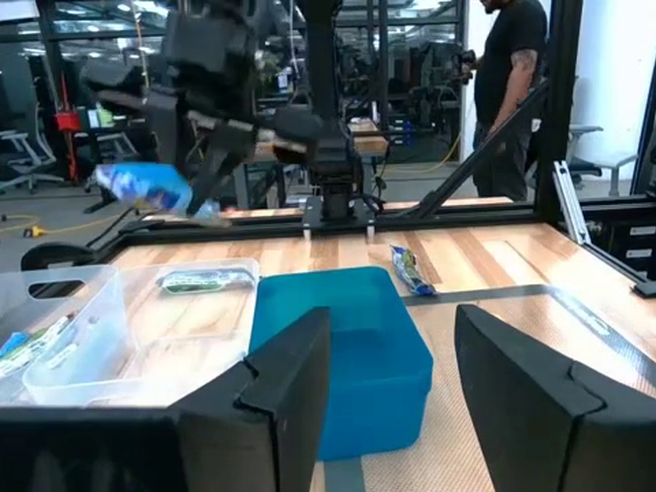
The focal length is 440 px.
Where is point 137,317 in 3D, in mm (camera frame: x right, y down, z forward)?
(-221, 84, 529)

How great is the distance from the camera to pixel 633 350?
0.397m

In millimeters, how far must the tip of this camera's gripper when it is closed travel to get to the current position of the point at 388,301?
325

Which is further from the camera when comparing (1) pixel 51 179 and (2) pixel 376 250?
(1) pixel 51 179

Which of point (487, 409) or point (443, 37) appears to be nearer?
point (487, 409)

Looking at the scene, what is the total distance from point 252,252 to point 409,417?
1.514 ft

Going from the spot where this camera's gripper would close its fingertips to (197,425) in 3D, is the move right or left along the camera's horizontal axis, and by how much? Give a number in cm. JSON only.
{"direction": "left", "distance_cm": 2.8}

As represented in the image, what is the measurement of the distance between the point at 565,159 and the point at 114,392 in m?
0.726

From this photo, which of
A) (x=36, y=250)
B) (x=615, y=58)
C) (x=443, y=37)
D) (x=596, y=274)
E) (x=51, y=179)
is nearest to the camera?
(x=596, y=274)

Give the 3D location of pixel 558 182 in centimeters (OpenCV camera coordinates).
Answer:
(38.1, -10.5, 70.6)

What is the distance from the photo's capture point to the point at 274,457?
6.0 centimetres

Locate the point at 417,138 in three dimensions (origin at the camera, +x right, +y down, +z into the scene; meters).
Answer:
(0.816, -0.971, 3.972)

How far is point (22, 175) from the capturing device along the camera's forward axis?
4374 mm

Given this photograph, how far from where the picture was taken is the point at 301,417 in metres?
0.075

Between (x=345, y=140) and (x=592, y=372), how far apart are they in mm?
635

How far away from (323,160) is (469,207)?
0.311 meters

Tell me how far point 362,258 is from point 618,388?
0.595 metres

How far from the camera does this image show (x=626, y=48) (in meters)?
3.064

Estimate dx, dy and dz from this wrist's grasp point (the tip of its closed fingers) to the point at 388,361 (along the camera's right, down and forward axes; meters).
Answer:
(0.041, 0.089, 0.305)

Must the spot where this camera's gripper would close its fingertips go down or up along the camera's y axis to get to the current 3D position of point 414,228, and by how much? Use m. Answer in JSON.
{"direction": "up", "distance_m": 0.050}

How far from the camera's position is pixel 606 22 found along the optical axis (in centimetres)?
318.0

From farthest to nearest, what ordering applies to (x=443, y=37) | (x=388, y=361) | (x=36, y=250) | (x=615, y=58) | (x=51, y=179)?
(x=51, y=179) → (x=443, y=37) → (x=615, y=58) → (x=36, y=250) → (x=388, y=361)

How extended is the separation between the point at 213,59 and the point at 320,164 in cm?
37.2

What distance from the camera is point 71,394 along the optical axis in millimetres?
321

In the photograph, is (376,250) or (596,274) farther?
(376,250)

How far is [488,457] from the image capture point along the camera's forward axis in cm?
8.4

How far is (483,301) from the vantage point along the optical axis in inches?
19.97
